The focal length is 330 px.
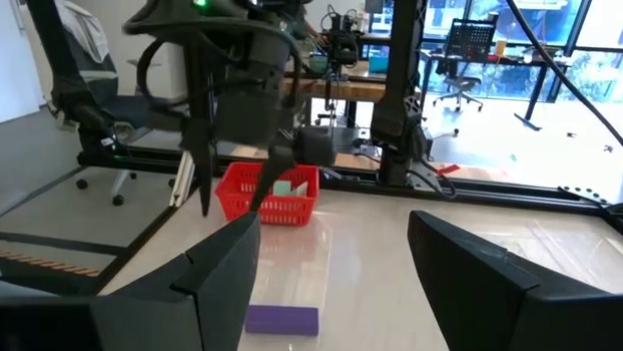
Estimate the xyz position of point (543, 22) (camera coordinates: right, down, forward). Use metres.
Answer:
(2.546, -1.677, 3.510)

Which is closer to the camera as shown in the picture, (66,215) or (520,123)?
(66,215)

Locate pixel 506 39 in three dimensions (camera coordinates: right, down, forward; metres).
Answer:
(2.078, -1.448, 3.419)

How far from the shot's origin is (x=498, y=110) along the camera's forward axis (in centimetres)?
375.7

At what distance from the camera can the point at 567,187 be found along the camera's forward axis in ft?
1.997

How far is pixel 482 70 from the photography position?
11.814 feet

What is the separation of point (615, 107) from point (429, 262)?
4915 millimetres

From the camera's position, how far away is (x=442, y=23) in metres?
3.447

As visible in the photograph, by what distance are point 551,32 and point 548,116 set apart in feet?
3.014

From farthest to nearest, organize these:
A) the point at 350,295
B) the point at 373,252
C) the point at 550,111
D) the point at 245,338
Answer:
the point at 550,111 → the point at 373,252 → the point at 350,295 → the point at 245,338

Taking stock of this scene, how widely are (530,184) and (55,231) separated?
7.026 ft

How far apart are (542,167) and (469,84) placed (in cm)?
140.4

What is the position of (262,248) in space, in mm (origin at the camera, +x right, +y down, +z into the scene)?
(-67, 100, 452)

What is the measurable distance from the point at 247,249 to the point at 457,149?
322.9cm

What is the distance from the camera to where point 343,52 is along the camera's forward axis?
1.565 metres

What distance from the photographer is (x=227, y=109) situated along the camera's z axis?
0.852 feet

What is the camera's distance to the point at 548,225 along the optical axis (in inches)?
20.62

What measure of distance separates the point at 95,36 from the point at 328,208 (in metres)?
2.182

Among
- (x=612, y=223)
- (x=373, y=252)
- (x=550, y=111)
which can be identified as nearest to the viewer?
(x=373, y=252)

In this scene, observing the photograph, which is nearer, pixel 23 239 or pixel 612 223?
pixel 612 223

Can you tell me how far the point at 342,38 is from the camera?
5.234 feet

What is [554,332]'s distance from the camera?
5.3cm

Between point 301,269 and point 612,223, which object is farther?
point 612,223
